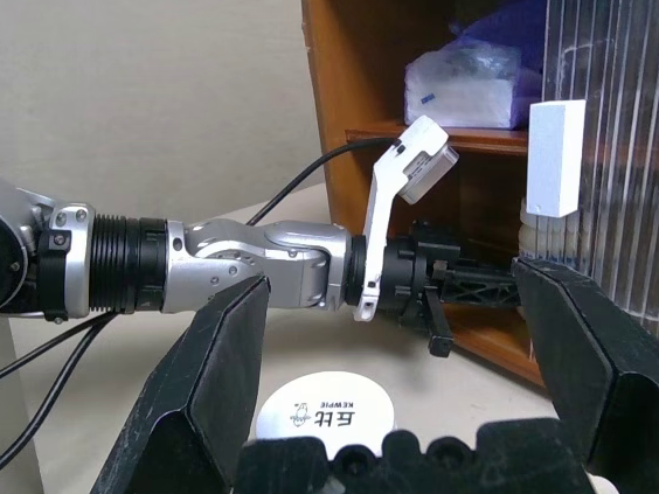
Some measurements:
In this image, pixel (37, 207) is behind pixel (527, 314) by roughly 13.2 centimetres.
In this photo, of pixel (134, 255) and pixel (526, 91), the more distant one is pixel (526, 91).
Seen from the camera, pixel (493, 491) lies at a depth of 5.5 centimetres.
Judging by eye, pixel (233, 280) is 26.2 centimetres from the camera.
The range from the camera to pixel (581, 179) is 23.8 centimetres.
